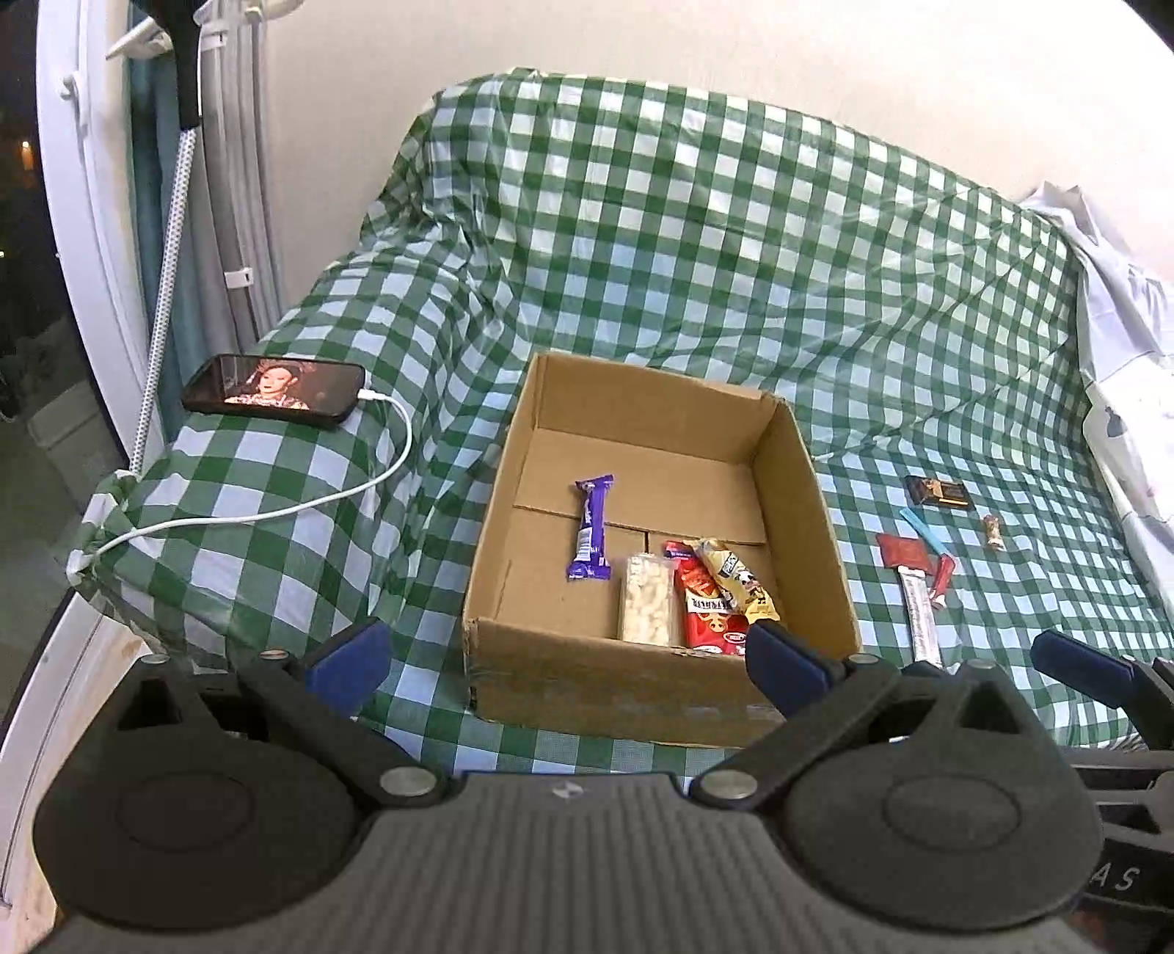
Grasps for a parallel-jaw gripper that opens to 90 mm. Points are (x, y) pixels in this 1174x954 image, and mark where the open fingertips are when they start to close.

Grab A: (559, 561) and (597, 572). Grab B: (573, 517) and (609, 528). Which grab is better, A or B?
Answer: B

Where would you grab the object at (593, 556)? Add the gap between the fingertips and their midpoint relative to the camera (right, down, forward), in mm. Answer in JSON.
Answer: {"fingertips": [[569, 523], [608, 528]], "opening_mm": 38, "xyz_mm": [17, 35, 525]}

